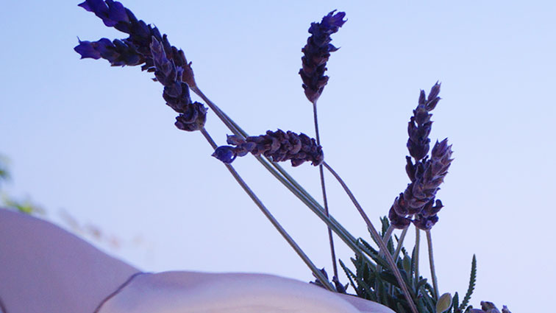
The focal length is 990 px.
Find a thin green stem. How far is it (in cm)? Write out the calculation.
Pixel: (325, 196)
Edge pixels: (313, 102), (337, 281)
Span in the image = sqrt((337 - 313)^2 + (281 - 102)^2) = 181 px
Physical span ≈ 8.0 cm
Depth = focal length * physical span / span in the image = 990 * 8.0 / 181 = 43.8 cm
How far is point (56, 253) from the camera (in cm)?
27.9
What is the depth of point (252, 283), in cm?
27.3
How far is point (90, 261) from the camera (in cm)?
27.7
